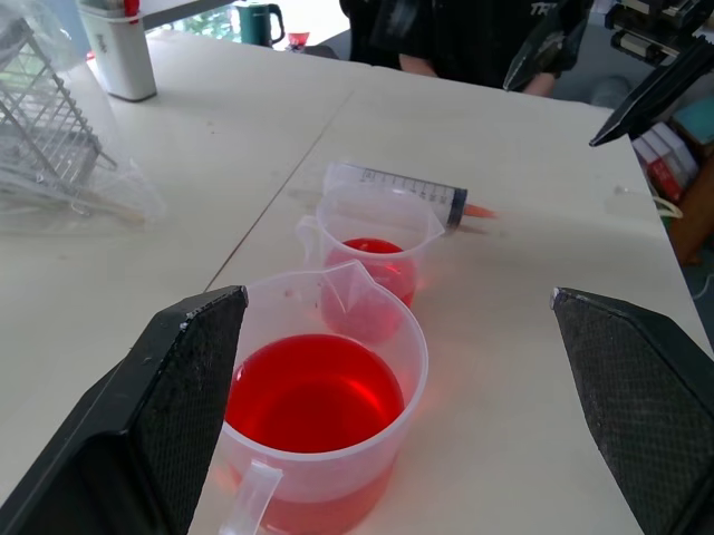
<question>From this vantage point, how far off is pixel (157,337)? Use inches.</question>
<answer>2.7 in</answer>
<question>Need depth of pixel (655,77) from the camera. Use inches.</question>
<answer>9.4 in</answer>
<question>Between pixel (248,495) and pixel (300,408), which is nearer the lens?</question>
<answer>pixel (248,495)</answer>
<question>Does pixel (169,320) appear closer to the camera than pixel (362,425) in this picture?</question>
<answer>yes</answer>
<question>What's the range from the camera to pixel (411,405)? Use inches.</question>
<answer>6.4 in</answer>
